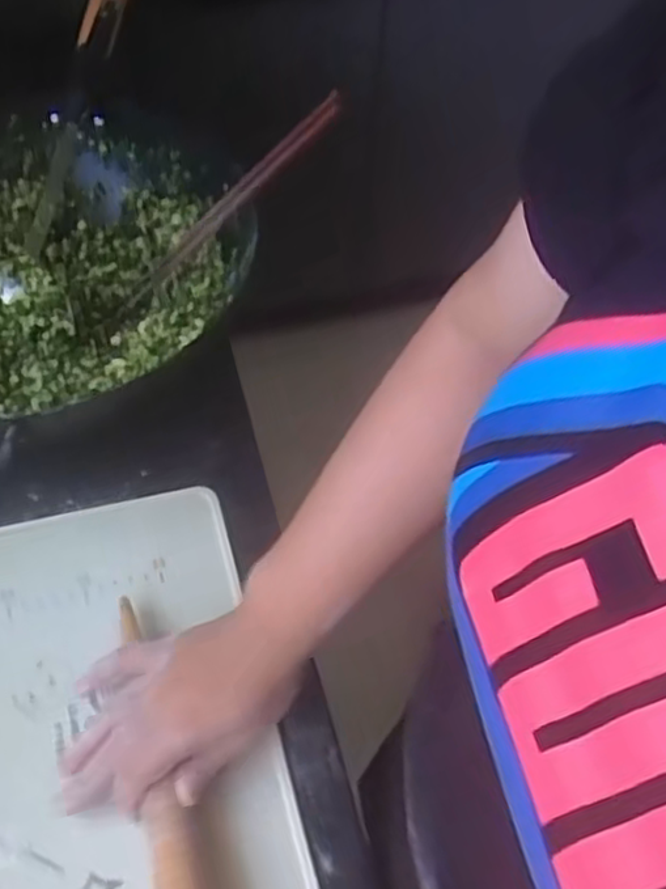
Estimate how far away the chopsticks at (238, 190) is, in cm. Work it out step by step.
Edge pixels: (125, 305), (340, 98)
Actual size: about 21.6 cm
Apparent size = sqrt((340 - 125)^2 + (305 - 98)^2) = 298 px
Focal length: about 860 px
Depth = focal length * actual size / apparent size = 860 * 21.6 / 298 = 62.3 cm
